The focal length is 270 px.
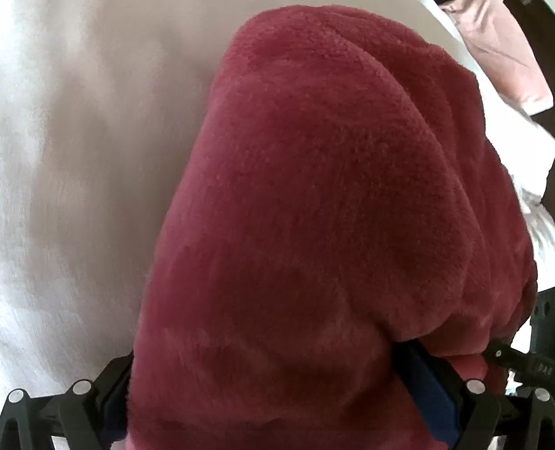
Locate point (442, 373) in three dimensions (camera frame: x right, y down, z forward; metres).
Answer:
(0.057, 0.049, 0.071)

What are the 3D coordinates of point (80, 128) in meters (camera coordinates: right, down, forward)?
(-0.090, -0.047, 0.098)

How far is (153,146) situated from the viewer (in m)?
0.114

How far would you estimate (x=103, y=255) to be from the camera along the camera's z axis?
98 mm

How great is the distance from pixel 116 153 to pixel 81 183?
0.81 inches

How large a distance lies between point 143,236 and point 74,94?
8.3cm

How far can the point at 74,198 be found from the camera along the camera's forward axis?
9.4 centimetres

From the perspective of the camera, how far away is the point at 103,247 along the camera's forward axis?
0.098 metres

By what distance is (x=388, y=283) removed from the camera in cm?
7.9

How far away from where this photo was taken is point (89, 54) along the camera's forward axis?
0.098 meters

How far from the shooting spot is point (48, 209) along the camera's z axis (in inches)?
3.42

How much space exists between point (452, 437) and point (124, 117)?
0.569 feet

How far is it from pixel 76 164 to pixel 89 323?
6.9 cm

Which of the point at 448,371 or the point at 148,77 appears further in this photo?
the point at 148,77

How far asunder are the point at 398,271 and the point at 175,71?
0.451ft

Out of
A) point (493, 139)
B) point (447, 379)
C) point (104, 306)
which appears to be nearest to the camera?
point (447, 379)

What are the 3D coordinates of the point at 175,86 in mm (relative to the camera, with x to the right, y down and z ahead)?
(-51, -71, 121)

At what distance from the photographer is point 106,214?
3.94 inches

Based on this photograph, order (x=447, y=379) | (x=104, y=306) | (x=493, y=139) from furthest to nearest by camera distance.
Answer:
(x=493, y=139) → (x=104, y=306) → (x=447, y=379)

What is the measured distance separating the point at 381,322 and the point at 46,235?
13.5 cm

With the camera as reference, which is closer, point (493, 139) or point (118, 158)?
point (118, 158)

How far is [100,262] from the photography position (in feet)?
0.317

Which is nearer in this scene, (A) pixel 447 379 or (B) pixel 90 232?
(A) pixel 447 379
